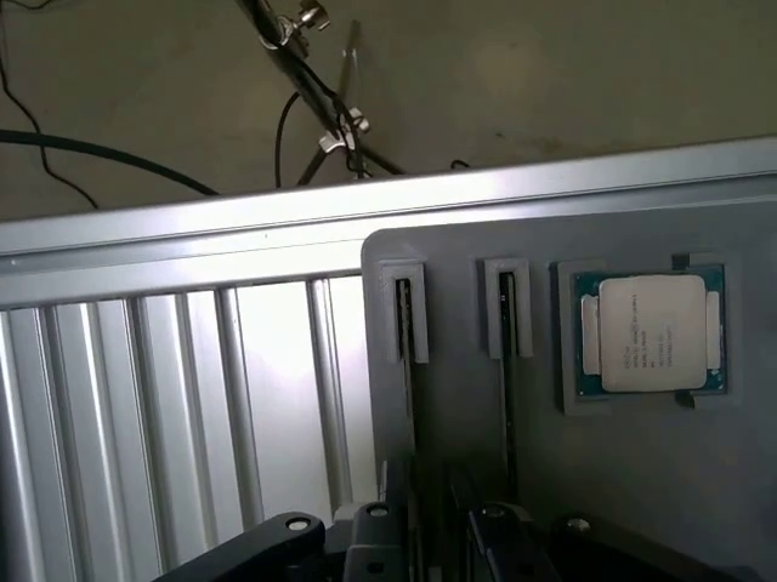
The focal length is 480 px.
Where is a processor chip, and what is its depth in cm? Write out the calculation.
Location: (651, 334)
Edges: (651, 275), (654, 390)
Span in the image = √((654 − 651)² + (390 − 275)²) = 115 px
Physical span ≈ 4.2 cm
Distance from the camera = focal length × physical span / span in the image = 480 × 4.2 / 115 = 17.5 cm
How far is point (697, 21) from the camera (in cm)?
101.7
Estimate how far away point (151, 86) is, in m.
1.081
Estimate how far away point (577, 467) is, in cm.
18.8
